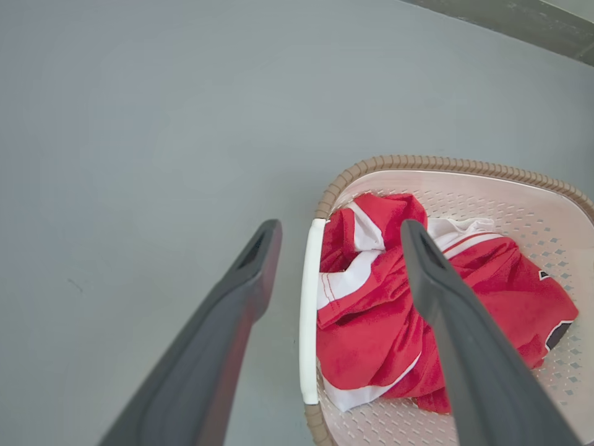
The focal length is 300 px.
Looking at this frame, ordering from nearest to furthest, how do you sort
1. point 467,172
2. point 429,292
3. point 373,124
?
point 429,292
point 467,172
point 373,124

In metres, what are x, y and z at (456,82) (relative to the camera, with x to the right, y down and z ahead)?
(0.243, -0.216, 0.425)

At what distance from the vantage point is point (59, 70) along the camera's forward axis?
34.3cm

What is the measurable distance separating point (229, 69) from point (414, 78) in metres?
0.259

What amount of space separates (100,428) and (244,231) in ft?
0.712

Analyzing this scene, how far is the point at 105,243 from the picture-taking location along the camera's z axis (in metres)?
0.314

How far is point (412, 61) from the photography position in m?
0.419

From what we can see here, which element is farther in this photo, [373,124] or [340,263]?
[373,124]

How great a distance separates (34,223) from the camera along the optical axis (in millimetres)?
308

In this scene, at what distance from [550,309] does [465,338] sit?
0.283m

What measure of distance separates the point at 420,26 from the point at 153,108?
405 millimetres

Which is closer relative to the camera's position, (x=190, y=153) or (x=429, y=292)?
(x=429, y=292)

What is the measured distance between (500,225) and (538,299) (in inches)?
3.26

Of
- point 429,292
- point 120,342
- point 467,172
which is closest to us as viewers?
point 429,292

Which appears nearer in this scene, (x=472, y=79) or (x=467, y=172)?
(x=467, y=172)

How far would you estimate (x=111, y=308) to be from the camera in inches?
11.94

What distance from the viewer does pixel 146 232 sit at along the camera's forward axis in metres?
0.321

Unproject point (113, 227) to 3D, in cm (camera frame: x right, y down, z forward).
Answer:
(-18.3, 0.4, 31.8)

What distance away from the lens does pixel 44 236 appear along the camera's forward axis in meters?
0.307

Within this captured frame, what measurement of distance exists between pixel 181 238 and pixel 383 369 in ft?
0.769

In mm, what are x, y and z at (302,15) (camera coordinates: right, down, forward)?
(6, -290, 407)

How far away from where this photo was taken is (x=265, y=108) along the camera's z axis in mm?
369

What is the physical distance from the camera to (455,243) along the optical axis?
1.024ft
